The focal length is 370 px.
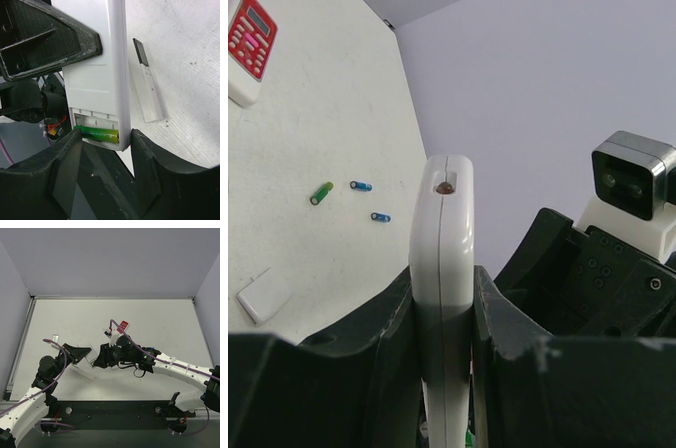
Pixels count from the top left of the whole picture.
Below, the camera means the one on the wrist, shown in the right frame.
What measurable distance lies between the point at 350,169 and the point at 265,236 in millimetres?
200

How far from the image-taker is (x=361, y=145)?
0.573 metres

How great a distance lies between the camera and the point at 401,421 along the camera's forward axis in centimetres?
7.7

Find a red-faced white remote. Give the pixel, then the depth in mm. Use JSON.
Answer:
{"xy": [243, 37], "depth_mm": 357}

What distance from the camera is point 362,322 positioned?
86 millimetres

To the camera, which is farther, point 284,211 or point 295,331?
point 284,211

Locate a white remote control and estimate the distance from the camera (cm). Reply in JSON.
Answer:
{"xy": [442, 243], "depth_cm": 9.1}

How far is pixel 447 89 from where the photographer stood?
876mm

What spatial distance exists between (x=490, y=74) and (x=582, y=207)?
14.60 inches

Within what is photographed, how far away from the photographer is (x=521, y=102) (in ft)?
2.705

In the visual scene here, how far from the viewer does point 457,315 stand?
0.099 metres

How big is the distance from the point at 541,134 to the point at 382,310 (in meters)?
0.785

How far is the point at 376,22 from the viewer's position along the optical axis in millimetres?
777

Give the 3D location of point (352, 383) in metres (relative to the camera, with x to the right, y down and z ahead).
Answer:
(-0.013, 0.022, 0.049)

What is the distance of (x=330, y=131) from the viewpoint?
495mm

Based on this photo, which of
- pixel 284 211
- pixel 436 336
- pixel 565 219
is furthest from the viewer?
pixel 284 211

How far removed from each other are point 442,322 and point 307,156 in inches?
15.28

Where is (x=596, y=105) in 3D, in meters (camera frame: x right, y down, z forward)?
(0.311, -0.253, 0.777)

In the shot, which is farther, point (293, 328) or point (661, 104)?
point (661, 104)
